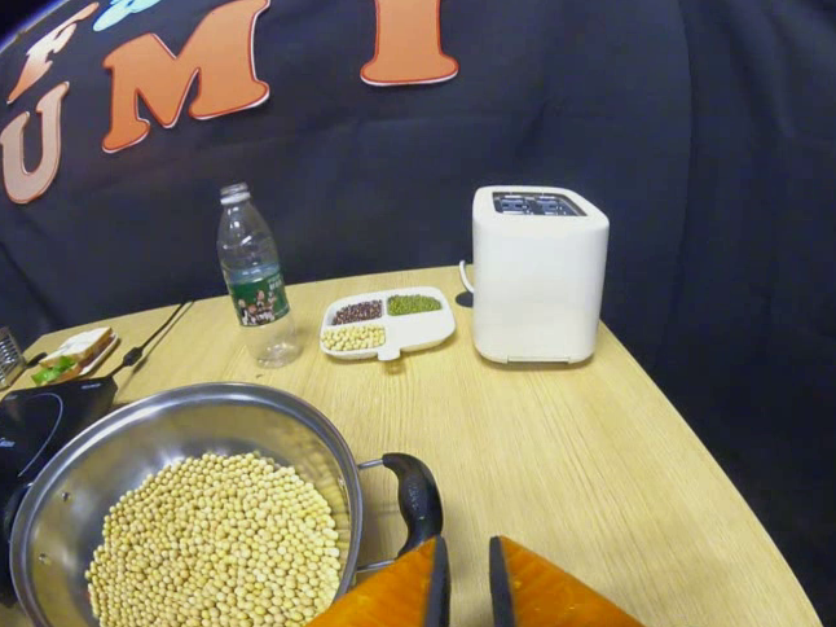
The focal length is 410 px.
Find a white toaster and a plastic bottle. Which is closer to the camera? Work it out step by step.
White toaster: at (539, 227), depth: about 31.4 cm
Plastic bottle: at (250, 266), depth: about 35.8 cm
Compare the depths: 31.4 < 35.8
Closer: white toaster
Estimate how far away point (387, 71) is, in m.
0.504
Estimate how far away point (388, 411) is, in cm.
35.3
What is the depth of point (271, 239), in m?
0.370
